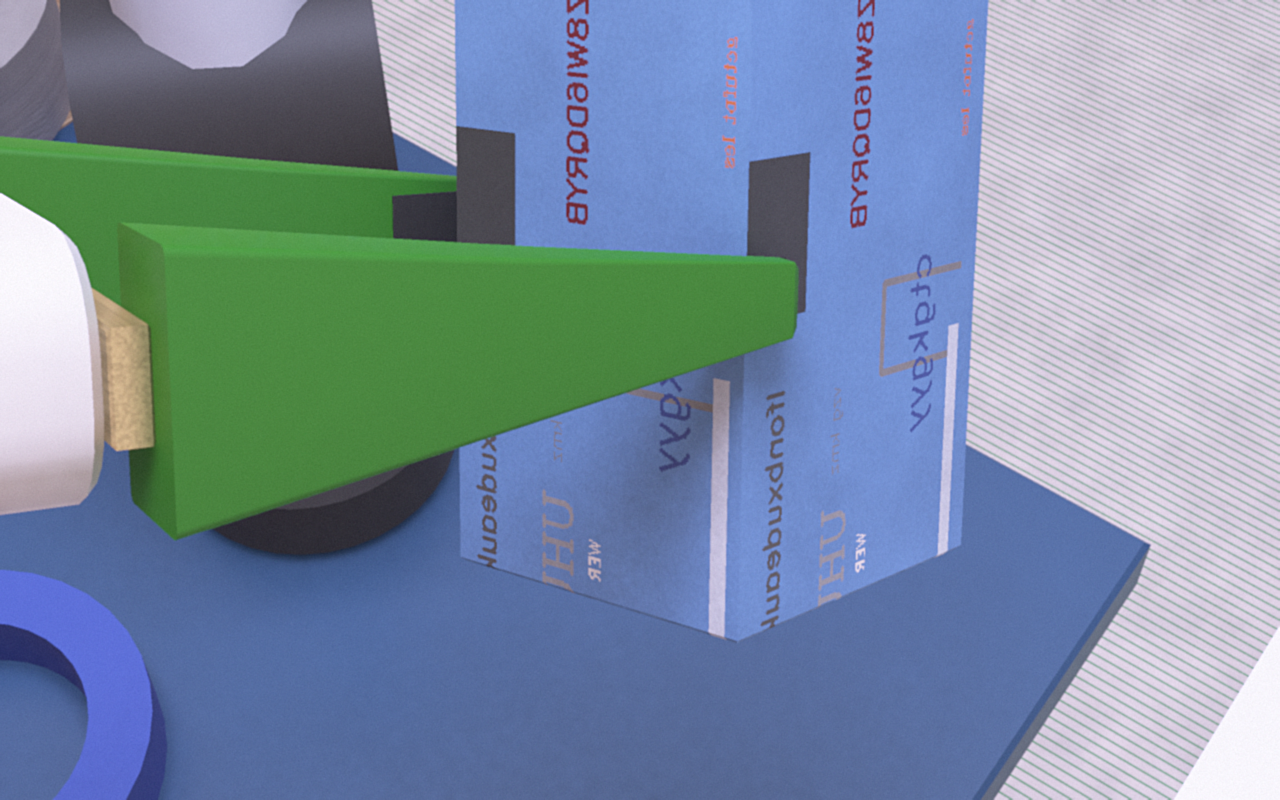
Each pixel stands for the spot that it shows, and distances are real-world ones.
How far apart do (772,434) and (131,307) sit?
0.378 feet

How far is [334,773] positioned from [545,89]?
33.6 cm

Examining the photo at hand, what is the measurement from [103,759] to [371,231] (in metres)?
0.279

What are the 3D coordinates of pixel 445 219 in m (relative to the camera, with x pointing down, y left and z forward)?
(-0.035, 0.038, 0.406)

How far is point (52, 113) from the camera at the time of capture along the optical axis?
0.791 metres

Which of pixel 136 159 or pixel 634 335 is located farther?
pixel 136 159

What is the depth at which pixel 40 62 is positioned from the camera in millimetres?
773

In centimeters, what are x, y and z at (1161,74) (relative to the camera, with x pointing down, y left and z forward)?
(-32.7, -52.4, 210.8)

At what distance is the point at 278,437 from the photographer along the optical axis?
0.931ft

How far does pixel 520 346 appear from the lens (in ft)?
1.000

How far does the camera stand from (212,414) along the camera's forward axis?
0.909 feet

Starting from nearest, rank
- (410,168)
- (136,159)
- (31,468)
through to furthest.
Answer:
(31,468) < (136,159) < (410,168)

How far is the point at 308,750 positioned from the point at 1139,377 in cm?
136.2

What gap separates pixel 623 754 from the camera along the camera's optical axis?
2.116 ft

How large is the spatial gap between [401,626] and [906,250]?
33.7cm

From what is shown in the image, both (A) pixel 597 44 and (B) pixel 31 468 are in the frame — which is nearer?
(B) pixel 31 468

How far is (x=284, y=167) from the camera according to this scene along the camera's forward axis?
39.1cm

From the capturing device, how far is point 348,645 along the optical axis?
0.668 meters

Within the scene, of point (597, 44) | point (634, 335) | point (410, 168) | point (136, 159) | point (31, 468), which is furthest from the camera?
point (410, 168)

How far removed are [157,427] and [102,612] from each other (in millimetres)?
387

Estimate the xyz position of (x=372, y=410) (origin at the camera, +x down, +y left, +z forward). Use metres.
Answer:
(0.001, 0.037, 0.292)

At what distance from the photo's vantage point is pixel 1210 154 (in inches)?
80.46
